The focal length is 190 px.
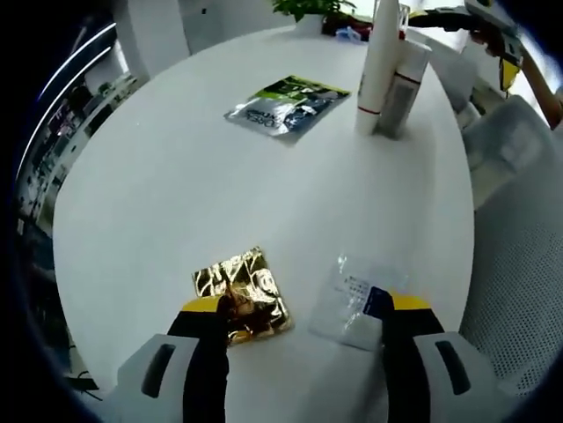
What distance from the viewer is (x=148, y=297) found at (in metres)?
0.116

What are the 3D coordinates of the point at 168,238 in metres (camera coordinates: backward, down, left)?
(-0.141, 0.019, 0.121)

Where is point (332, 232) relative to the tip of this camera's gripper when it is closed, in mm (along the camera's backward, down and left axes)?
(-18, -39, -28)

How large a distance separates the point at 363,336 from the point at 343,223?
88 mm

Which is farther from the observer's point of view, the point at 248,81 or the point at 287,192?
the point at 248,81

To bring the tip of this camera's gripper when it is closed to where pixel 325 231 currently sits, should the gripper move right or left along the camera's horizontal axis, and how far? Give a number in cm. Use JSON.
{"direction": "right", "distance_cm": 2.2}

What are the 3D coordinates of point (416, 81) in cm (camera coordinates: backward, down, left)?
(-11.3, -12.7, -11.0)

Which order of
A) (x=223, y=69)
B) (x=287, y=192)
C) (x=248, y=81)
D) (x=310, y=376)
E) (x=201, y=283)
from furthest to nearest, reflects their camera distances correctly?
(x=223, y=69) > (x=248, y=81) > (x=287, y=192) > (x=201, y=283) > (x=310, y=376)

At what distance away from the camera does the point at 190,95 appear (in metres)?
0.271

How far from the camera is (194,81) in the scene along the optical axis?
0.313m

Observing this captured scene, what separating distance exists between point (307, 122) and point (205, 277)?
0.193 metres

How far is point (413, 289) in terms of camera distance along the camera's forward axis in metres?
0.119

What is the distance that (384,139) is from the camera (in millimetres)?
190

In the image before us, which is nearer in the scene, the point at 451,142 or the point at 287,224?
the point at 287,224

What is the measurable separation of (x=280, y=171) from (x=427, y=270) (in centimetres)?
15.8

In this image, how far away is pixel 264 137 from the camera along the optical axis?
0.628 ft

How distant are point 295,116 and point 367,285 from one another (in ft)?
0.650

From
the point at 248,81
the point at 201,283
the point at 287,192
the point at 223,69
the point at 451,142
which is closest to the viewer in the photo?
the point at 201,283

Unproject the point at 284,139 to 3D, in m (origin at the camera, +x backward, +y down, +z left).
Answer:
(-0.189, -0.084, 0.016)

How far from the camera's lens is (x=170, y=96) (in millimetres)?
291

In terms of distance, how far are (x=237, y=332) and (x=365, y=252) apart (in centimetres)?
11.2

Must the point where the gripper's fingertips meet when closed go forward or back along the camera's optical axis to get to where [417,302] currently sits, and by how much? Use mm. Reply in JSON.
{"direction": "back", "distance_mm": 44}

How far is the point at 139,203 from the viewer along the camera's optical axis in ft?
0.523

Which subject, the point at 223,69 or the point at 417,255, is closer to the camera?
the point at 417,255

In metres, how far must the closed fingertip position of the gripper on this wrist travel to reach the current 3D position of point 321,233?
0.046

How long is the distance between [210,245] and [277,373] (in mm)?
111

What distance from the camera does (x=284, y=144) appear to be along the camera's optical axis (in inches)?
7.30
